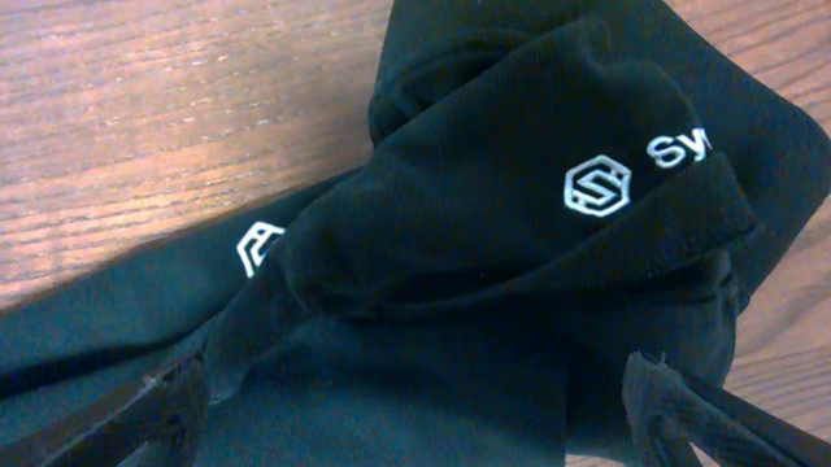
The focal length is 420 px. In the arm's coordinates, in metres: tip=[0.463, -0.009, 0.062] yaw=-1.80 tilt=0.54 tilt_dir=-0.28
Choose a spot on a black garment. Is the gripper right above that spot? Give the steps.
Black garment: pixel (443, 313)
Going straight down, the gripper lands at: (407, 343)
Gap right in the picture: about 0.013 m
Gap up in the picture: about 0.011 m
Picture right, in the arm's axes = (cos(yaw), sin(yaw)) = (cos(-1.80), sin(-1.80)) = (-0.227, -0.974)
Picture up, in the arm's axes = (-sin(yaw), cos(yaw)) = (0.974, -0.227)
Move = gap right * picture right + gap up * picture up = 0.013 * (-0.227, -0.974) + 0.011 * (0.974, -0.227) = (0.008, -0.015) m
Target = tip + move = (0.463, -0.009) + (0.008, -0.015) = (0.471, -0.024) m
Distance to move = sqrt(0.008^2 + (-0.015)^2) = 0.017 m
Lined up (within 0.02 m)? 0.017 < 0.02, so yes
